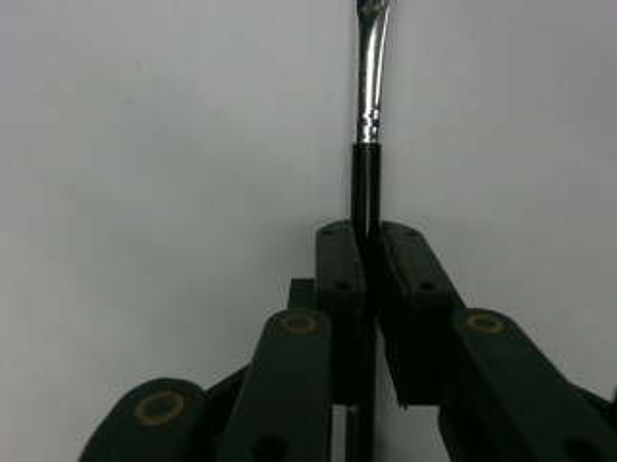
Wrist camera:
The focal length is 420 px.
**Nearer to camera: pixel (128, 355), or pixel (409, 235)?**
Pixel (409, 235)

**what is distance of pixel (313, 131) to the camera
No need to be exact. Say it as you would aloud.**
Eleven centimetres

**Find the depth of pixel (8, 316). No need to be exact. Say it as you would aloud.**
Eleven centimetres

